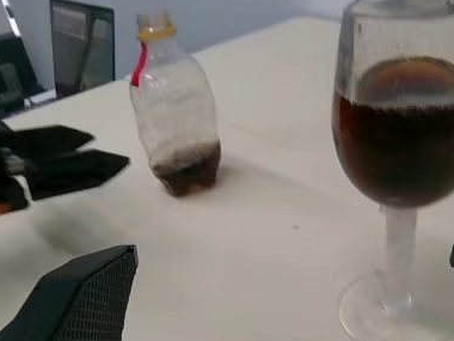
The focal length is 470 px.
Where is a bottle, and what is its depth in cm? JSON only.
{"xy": [172, 98], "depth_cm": 38.6}
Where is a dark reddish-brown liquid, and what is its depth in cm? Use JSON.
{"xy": [409, 154], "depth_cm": 19.5}
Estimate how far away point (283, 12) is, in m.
0.931
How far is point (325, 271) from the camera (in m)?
0.326
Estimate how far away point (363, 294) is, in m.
0.303
